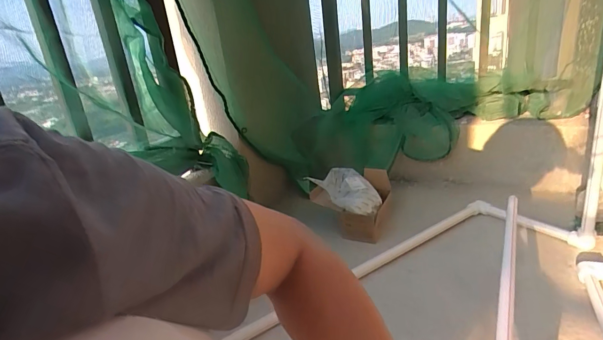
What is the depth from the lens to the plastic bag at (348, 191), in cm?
104.8
